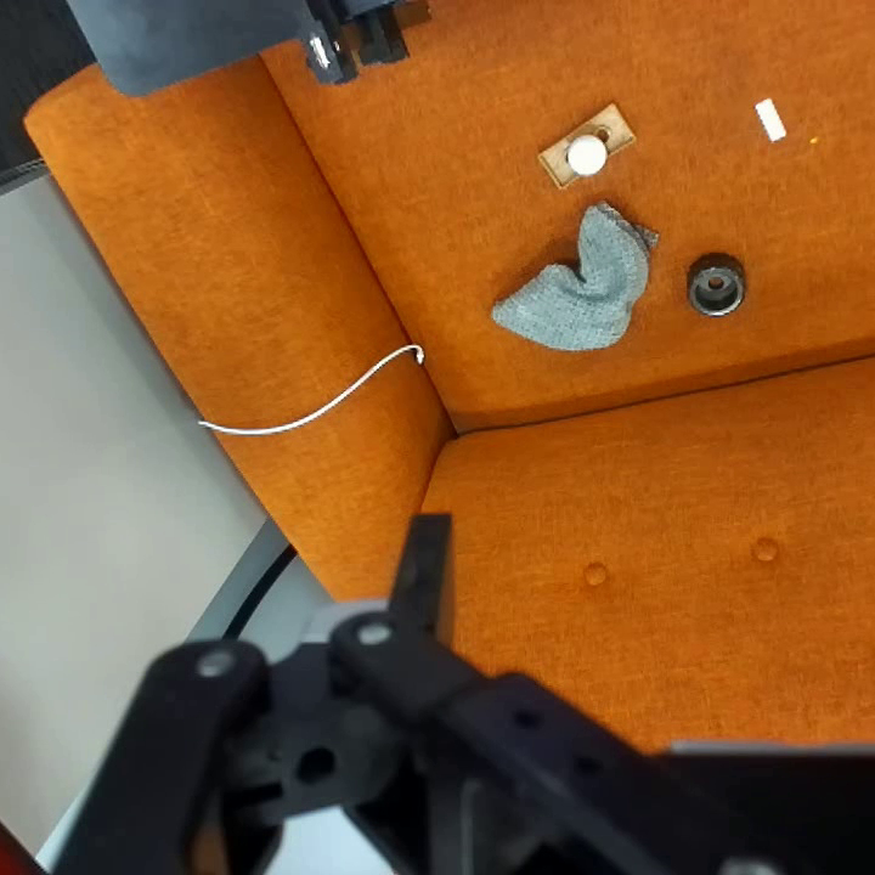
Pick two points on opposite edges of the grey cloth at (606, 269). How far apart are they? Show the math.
Real span ≈ 16.8 cm
Edge pixels: (536, 343), (646, 229)
Span in pixels = sqrt((646 - 536)^2 + (343 - 229)^2) = 158 px
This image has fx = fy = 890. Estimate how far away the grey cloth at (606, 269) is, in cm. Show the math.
Distance from the camera = focal length * real span / span in pixels = 890 * 16.8 / 158 = 94.6 cm
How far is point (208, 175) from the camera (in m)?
0.88
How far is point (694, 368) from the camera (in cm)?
102.9
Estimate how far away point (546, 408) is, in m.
1.10
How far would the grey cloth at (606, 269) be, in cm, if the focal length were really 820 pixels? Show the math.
Distance from the camera = focal length * real span / span in pixels = 820 * 16.8 / 158 = 87.2 cm
